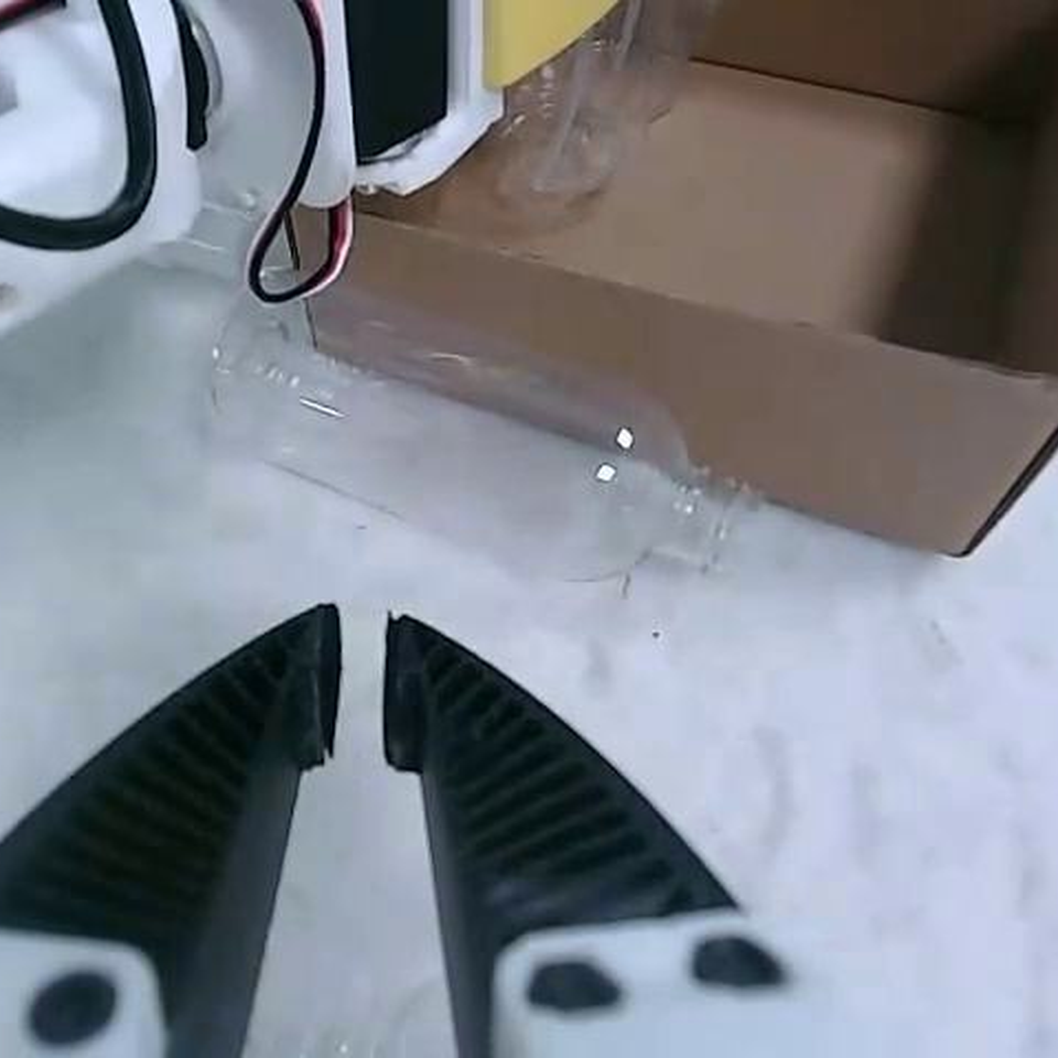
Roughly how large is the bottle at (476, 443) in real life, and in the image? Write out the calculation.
Physical span ≈ 13.0 cm
Edge pixels: (216, 351), (725, 532)
Span in the image = √((725 − 216)² + (532 − 351)²) = 540 px
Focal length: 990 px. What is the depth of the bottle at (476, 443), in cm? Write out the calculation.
Depth = focal length × physical span ÷ span in the image = 990 × 13.0 ÷ 540 = 23.8 cm
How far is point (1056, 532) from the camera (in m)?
0.207
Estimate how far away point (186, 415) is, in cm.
23.9
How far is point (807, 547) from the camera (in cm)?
20.9
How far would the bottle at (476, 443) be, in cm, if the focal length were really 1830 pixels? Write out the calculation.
Depth = focal length × physical span ÷ span in the image = 1830 × 13.0 ÷ 540 = 44.1 cm
